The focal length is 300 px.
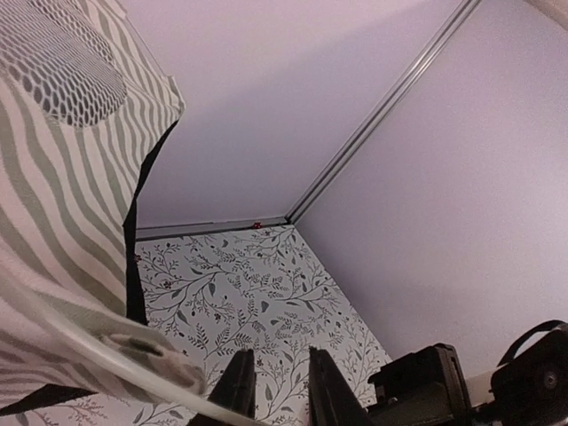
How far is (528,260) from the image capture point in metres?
0.532

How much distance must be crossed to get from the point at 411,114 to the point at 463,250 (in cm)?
36.7

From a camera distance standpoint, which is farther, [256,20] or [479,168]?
[479,168]

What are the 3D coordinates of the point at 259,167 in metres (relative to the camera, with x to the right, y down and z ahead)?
(-0.047, -0.091, 0.656)

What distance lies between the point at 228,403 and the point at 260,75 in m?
0.474

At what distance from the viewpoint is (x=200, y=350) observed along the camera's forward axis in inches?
17.69

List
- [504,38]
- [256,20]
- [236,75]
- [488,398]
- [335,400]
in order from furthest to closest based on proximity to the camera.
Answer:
[504,38] > [236,75] > [256,20] > [488,398] > [335,400]

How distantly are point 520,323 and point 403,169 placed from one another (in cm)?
50.1

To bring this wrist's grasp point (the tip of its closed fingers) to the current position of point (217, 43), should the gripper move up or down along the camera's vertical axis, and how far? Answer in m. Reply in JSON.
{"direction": "up", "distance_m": 0.280}

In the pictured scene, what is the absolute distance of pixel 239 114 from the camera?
1.643 ft

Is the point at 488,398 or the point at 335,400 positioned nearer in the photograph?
the point at 335,400

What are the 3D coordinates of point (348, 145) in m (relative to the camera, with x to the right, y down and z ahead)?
(0.183, -0.172, 0.804)

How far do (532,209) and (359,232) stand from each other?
46.4cm

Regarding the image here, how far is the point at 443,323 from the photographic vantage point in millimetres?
662

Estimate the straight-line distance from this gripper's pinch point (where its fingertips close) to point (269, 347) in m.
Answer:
0.489

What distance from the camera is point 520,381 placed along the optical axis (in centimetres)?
8.5

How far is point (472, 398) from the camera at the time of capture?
124 millimetres

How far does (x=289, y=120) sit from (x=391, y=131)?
1.051ft

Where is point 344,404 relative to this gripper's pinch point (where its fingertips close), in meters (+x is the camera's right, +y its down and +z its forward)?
(0.015, -0.005, -0.032)

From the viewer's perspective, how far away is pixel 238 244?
27.49 inches

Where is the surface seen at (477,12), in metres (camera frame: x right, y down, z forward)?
(0.512, -0.510, 0.558)

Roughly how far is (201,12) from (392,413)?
1.397 ft

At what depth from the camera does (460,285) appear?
639 mm

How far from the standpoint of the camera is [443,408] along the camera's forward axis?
0.358 feet

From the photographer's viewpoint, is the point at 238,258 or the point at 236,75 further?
the point at 238,258

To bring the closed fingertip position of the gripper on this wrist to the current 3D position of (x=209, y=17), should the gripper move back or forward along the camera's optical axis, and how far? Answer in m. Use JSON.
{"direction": "forward", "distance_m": 0.235}

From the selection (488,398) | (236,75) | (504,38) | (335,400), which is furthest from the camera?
(504,38)
